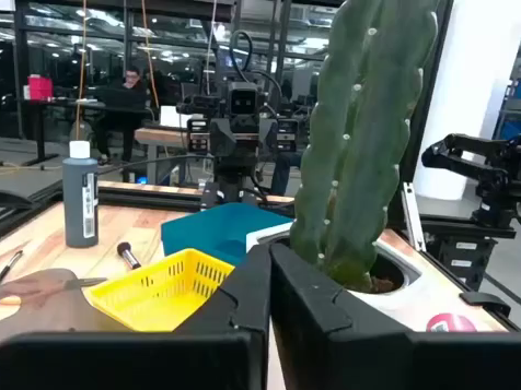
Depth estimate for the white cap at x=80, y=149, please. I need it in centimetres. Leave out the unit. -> 53.3
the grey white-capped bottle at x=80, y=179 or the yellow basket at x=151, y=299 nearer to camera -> yellow basket
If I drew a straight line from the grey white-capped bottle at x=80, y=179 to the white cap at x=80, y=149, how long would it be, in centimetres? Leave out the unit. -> 4.6
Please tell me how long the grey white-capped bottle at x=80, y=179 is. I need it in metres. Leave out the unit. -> 0.164
